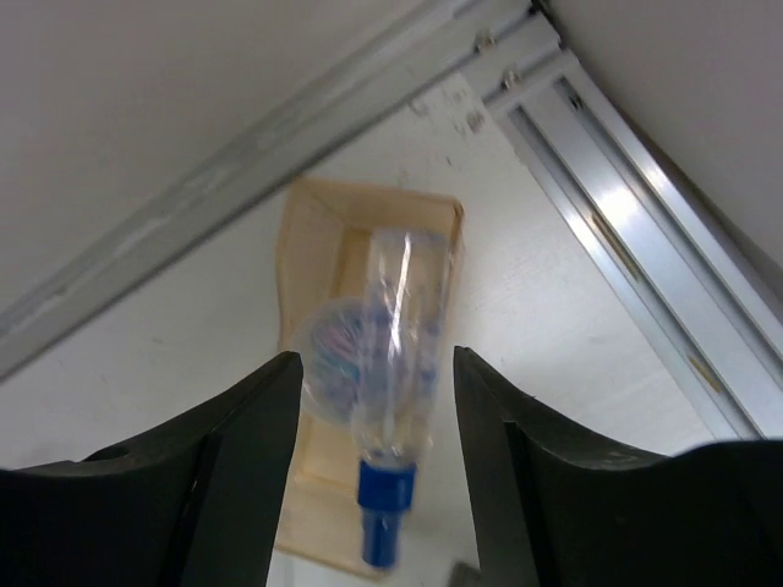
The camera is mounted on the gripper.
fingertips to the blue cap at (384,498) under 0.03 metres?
No.
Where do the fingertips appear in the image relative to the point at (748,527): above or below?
Above.
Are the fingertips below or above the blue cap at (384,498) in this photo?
Above.
